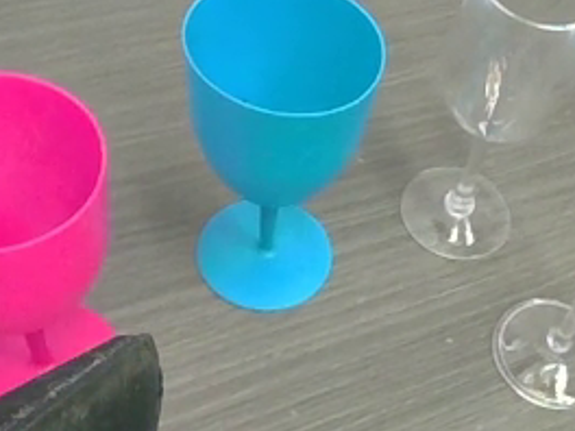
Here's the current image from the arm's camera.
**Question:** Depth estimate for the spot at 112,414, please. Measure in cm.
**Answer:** About 13 cm.

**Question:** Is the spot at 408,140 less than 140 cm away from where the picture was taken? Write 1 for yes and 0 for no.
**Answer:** 1

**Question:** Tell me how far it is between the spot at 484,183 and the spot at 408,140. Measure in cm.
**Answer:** About 6 cm.

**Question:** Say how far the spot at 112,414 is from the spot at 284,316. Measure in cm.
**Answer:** About 38 cm.

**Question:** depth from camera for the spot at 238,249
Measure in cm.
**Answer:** About 53 cm.

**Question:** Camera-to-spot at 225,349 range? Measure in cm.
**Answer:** About 50 cm.

